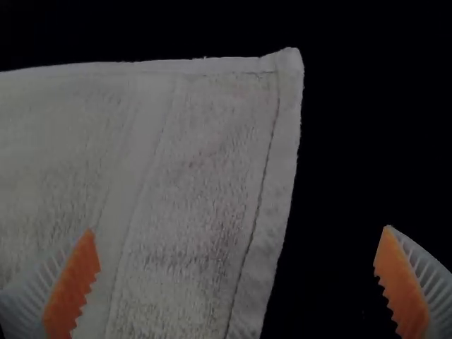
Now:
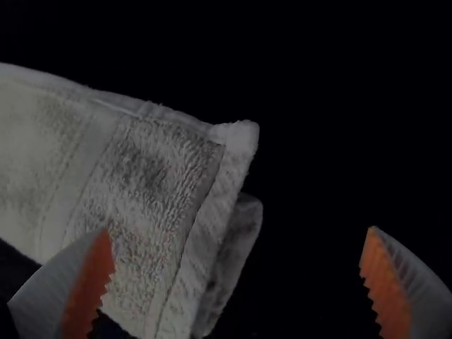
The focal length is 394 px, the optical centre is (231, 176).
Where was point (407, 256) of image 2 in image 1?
on the gripper
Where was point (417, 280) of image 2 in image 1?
on the gripper
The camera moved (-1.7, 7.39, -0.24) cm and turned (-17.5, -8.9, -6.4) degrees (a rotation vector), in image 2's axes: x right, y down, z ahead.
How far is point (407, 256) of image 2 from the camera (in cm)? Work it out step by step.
Same point in image 1: it moves with the camera, so can't triangulate
Estimated depth: about 11.1 cm
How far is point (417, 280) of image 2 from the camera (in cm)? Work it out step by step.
Same point in image 1: it moves with the camera, so can't triangulate
Estimated depth: about 10.2 cm
